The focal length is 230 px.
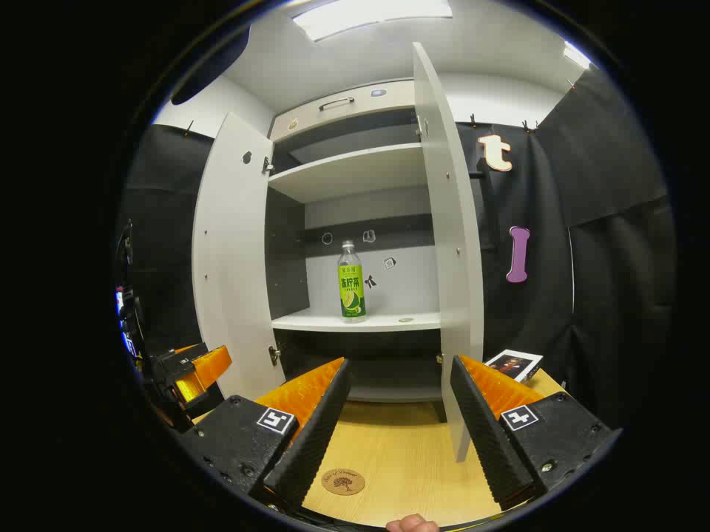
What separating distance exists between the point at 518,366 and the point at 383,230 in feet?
2.083

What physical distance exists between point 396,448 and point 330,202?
868mm

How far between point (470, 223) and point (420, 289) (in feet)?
1.780

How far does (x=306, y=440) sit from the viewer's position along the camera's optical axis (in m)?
0.058

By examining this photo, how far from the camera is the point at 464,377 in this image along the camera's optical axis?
0.328ft

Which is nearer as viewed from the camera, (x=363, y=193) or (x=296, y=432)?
(x=296, y=432)

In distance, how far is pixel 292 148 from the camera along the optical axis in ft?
2.107

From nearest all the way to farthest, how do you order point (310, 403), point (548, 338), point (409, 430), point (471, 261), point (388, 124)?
point (310, 403), point (471, 261), point (409, 430), point (388, 124), point (548, 338)

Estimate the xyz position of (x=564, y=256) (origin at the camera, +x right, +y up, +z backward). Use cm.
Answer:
(99.1, 8.8, -70.6)

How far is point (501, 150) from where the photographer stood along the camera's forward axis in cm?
78.5

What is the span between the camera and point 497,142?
30.95 inches

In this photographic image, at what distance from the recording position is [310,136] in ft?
1.898

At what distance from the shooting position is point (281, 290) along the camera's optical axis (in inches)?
26.05

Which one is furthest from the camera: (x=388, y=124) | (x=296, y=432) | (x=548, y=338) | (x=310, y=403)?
(x=548, y=338)

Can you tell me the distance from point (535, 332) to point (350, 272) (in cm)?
95.6

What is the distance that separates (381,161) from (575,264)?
1044 millimetres

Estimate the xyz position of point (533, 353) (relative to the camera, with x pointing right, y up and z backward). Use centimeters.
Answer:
(88.6, -49.6, -76.6)

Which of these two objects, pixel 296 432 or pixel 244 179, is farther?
pixel 244 179

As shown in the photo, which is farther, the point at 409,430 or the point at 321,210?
the point at 321,210

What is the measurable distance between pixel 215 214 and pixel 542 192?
1291 millimetres

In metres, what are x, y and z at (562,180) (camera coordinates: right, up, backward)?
(1.004, 0.551, -0.645)

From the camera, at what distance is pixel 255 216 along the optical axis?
0.550 meters

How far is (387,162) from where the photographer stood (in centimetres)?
51.4
